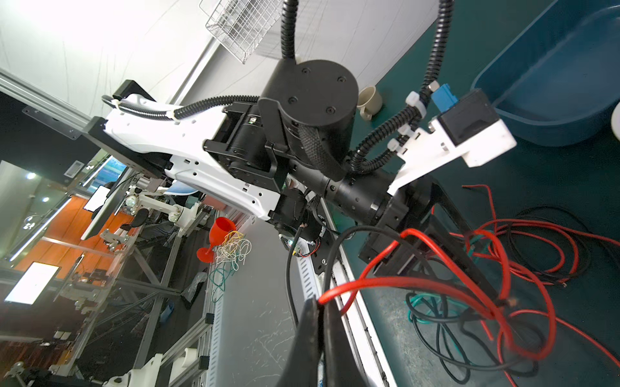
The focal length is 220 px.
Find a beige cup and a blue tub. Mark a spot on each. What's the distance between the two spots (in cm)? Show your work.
Beige cup: pixel (369, 100), depth ≈ 56.8 cm
Blue tub: pixel (550, 82), depth ≈ 33.8 cm
Offset in the image plane ≈ 23.7 cm
Depth offset = 56.8 − 33.8 = 23.0 cm
Straight-line distance = √(offset in the image plane² + depth offset²) = √(23.7² + 23.0²) = 33.0 cm
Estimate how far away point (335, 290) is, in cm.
9.1
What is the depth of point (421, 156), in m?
0.18
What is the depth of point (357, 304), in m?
0.39
